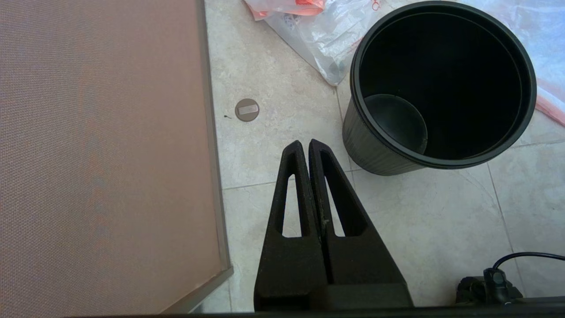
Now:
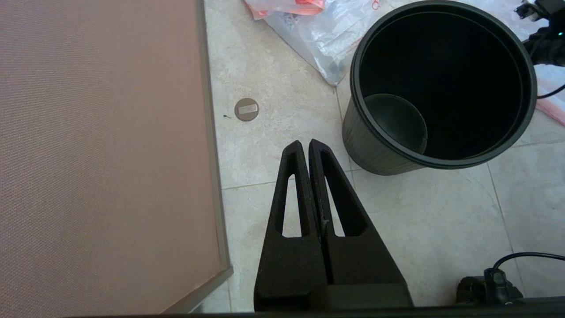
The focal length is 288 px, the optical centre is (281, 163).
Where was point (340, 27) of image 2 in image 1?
[341, 27]
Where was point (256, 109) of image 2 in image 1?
[256, 110]
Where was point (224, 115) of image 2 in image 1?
[225, 116]
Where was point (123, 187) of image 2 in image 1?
[124, 186]
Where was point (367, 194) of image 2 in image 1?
[367, 195]
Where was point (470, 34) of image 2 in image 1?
[470, 35]
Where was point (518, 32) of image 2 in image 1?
[518, 33]
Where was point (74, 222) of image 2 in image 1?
[76, 221]
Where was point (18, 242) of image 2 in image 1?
[21, 240]
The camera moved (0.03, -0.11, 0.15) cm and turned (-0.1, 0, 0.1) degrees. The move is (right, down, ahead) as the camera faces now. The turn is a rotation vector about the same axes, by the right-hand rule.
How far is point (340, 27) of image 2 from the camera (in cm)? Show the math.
In image 1: (341, 27)
Lens distortion: small
With the camera's turn undone = (341, 27) rotated by (0.1, 0, -0.1) degrees = (341, 26)
Disparity in x = 341 - 340 = 1 px, too small to triangulate
Depth ≈ 66.7 cm
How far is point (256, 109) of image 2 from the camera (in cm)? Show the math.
In image 1: (256, 110)
Lens distortion: small
With the camera's turn undone = (256, 110) rotated by (0.1, 0, -0.1) degrees = (256, 110)
Disparity in y = 110 - 109 = 1 px, too small to triangulate
Depth ≈ 70.8 cm
